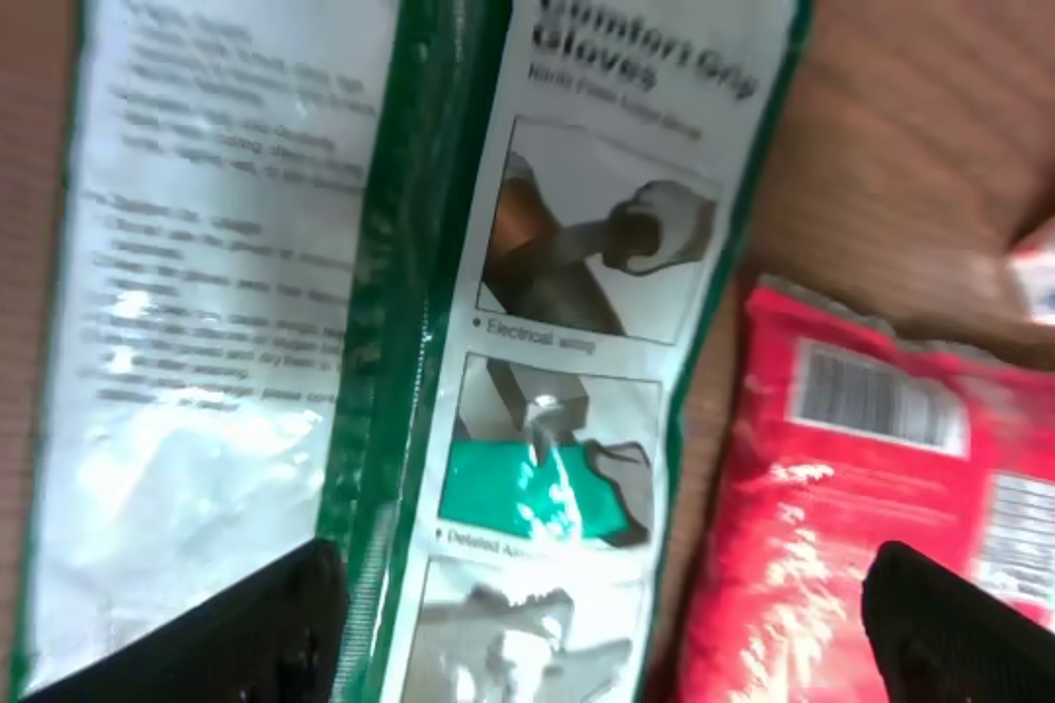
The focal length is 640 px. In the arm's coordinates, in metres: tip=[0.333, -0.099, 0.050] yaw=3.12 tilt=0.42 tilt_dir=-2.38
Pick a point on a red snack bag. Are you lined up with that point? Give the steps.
Red snack bag: pixel (911, 442)
Going straight down, the gripper lands at: (533, 476)
Error right in the picture ≈ 0.085 m
Error up in the picture ≈ 0.006 m
Picture right, in the arm's axes = (cos(yaw), sin(yaw)) = (cos(3.12), sin(3.12)) = (-1.000, 0.022)
Picture up, in the arm's axes = (-sin(yaw), cos(yaw)) = (-0.022, -1.000)
Move = error right × picture right + error up × picture up = 0.085 × (-1.000, 0.022) + 0.006 × (-0.022, -1.000) = (-0.085, -0.004) m
New position = tip + move = (0.333, -0.099) + (-0.085, -0.004) = (0.248, -0.103) m
Distance to move = √((-0.085)² + (-0.004)²) = 0.085 m
Lined up (within 0.02 m)? 0.085 ≥ 0.02, so no
